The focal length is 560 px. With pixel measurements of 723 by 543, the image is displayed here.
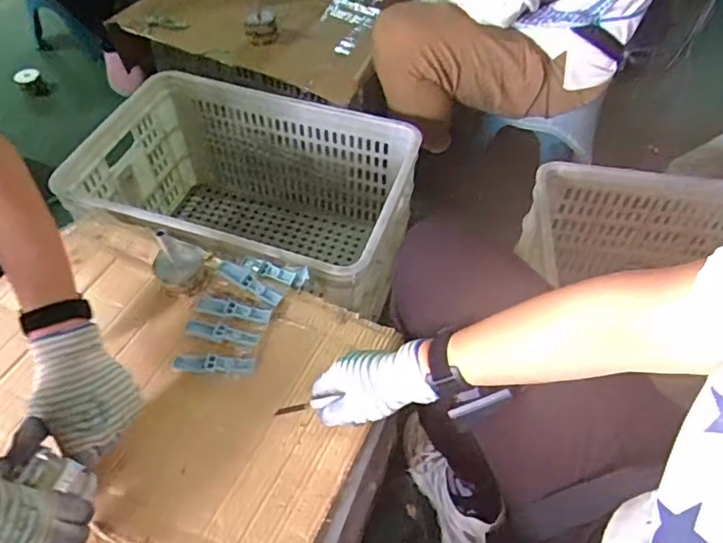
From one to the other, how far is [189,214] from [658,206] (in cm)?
95.4

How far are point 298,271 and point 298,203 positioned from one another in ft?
1.72

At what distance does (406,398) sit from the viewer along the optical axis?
0.57 meters

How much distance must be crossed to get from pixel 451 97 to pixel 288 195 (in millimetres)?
422

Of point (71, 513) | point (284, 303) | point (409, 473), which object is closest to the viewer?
point (71, 513)

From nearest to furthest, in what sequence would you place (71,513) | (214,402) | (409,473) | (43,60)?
(71,513) → (214,402) → (409,473) → (43,60)

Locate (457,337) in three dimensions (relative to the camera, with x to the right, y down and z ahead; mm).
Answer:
(92, 63, 537)

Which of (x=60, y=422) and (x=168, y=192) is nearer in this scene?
(x=60, y=422)

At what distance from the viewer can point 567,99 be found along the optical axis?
1.41 meters

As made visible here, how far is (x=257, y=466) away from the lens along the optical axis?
1.984 feet

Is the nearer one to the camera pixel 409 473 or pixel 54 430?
pixel 54 430

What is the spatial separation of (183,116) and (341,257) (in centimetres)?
44.9

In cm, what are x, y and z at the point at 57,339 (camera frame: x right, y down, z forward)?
(-31.8, 7.1, 59.0)

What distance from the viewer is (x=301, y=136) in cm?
112.9

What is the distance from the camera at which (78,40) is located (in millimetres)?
1946

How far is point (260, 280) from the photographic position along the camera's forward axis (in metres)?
0.75

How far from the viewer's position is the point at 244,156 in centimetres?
123.6

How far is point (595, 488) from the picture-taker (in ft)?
1.65

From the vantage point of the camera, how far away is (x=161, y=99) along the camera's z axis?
1189 millimetres

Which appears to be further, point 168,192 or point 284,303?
point 168,192

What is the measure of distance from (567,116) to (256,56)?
80.3 cm

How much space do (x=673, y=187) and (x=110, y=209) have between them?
96.5 centimetres

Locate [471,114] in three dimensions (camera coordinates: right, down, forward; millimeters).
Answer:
(260, -372, 1338)
